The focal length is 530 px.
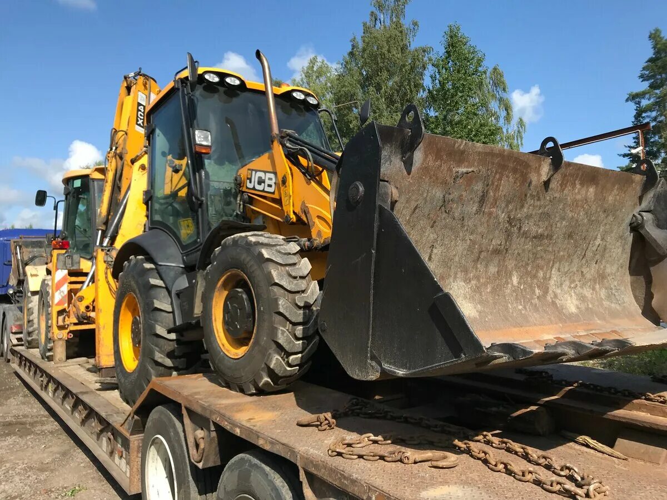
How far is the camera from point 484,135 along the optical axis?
661 inches

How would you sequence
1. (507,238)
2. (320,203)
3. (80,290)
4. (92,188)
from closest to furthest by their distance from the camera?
(507,238)
(320,203)
(80,290)
(92,188)

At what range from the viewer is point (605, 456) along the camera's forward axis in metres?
2.32

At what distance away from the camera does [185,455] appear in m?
3.04

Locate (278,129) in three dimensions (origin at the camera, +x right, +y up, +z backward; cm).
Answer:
(-42, 93, -412)

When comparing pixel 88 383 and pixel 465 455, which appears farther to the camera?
pixel 88 383

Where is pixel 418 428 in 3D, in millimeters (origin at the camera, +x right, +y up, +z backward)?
(380, -801, -2381)

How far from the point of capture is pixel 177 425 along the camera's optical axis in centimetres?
317

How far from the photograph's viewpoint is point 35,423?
6.80 meters

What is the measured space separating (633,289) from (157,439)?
312 cm

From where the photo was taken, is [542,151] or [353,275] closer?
[353,275]

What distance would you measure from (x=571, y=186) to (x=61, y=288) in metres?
6.81

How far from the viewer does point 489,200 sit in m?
2.70

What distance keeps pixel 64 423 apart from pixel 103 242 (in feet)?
7.55

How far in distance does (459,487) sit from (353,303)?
835 mm

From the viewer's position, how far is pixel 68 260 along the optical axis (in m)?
7.48

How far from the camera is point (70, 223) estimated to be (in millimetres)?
8672

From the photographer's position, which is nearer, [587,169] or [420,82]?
[587,169]

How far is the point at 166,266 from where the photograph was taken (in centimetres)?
434

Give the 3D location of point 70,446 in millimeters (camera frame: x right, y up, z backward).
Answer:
(-2879, -2156, -5809)

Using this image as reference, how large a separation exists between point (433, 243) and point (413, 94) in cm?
2266

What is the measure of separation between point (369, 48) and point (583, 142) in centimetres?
2209

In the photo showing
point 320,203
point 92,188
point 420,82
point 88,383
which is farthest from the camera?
point 420,82
